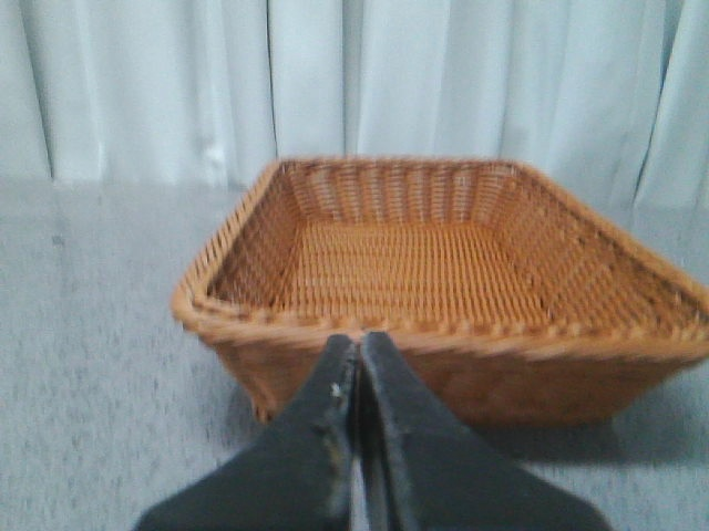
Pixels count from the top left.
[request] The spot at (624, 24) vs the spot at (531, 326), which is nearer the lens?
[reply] The nearer one is the spot at (531, 326).
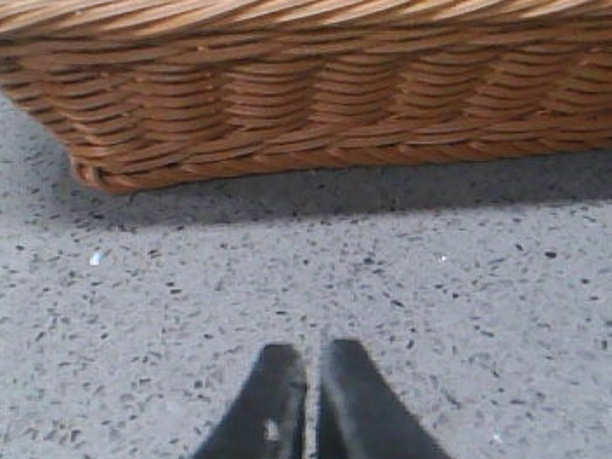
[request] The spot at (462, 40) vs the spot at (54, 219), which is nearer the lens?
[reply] The nearer one is the spot at (462, 40).
